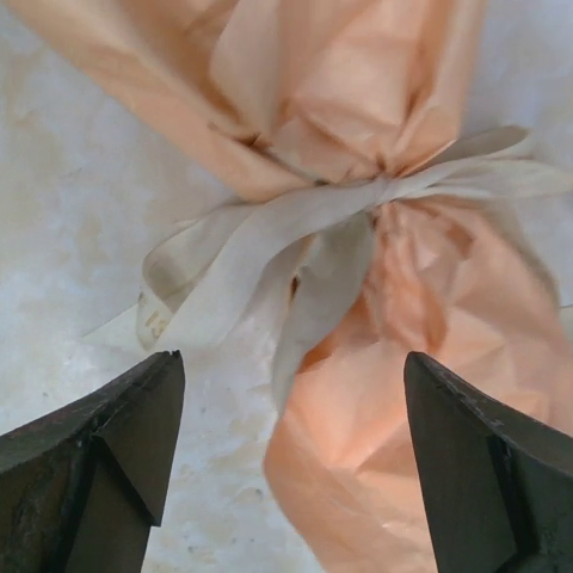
The cream ribbon near column 230, row 257 left or right of gripper?
Options: left | right
Answer: left
With respect to the picture, does the cream ribbon near column 230, row 257 head down or up to reach the wrapping paper near column 305, row 92?
Options: down | up
Answer: up
